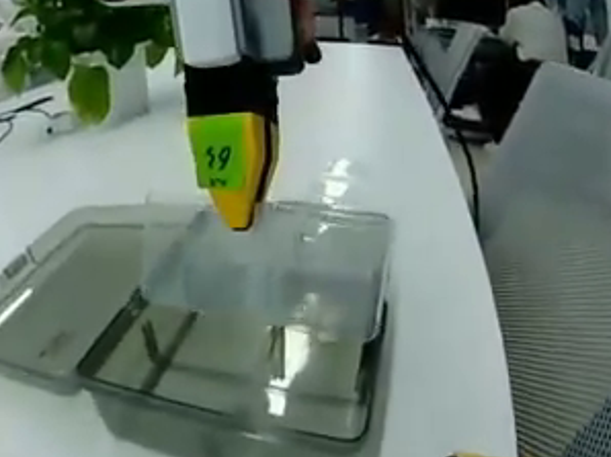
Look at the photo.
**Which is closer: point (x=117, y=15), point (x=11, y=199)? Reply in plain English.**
Point (x=11, y=199) is nearer.

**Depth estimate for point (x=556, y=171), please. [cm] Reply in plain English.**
30.0 cm.

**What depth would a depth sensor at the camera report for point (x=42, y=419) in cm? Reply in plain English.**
It's roughly 17.0 cm from the lens.

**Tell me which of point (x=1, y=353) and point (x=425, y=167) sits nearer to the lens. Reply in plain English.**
Point (x=1, y=353) is closest.

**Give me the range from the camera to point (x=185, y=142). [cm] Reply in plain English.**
I'd estimate 53.3 cm.

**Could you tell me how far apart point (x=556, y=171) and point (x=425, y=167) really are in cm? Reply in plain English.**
Roughly 18.5 cm.

